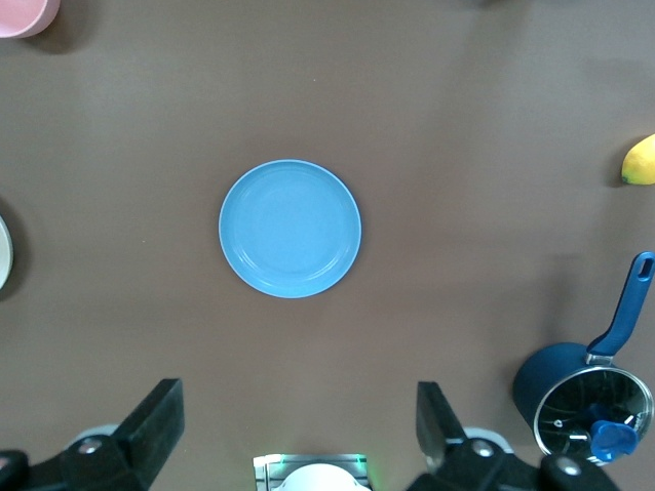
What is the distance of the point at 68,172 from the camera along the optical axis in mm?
557

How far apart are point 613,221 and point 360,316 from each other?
15.73 inches

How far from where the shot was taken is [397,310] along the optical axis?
0.612 m

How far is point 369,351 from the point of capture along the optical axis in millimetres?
628

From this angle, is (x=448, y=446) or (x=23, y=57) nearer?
(x=448, y=446)

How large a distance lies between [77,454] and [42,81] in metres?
0.595

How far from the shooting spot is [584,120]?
0.542 metres

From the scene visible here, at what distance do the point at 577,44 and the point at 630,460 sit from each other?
692mm

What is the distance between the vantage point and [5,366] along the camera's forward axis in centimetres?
62.9

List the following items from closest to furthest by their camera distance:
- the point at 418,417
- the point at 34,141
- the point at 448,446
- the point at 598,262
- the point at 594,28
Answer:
the point at 448,446
the point at 418,417
the point at 594,28
the point at 34,141
the point at 598,262

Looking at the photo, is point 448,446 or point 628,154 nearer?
point 448,446

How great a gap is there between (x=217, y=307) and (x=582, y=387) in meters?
0.551

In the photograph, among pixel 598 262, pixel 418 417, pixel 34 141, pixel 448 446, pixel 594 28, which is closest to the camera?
pixel 448 446

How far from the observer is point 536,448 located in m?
0.680

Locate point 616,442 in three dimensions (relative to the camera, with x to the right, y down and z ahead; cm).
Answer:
(39.0, 26.7, 52.9)

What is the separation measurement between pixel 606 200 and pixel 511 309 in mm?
208

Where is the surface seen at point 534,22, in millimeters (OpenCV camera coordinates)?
(269, -292, 511)

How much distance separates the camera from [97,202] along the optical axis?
1.862ft

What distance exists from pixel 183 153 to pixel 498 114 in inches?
17.23

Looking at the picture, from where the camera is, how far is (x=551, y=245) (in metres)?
0.587

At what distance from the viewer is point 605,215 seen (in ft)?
1.889

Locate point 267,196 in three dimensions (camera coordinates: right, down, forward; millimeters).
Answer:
(-84, -69, 558)
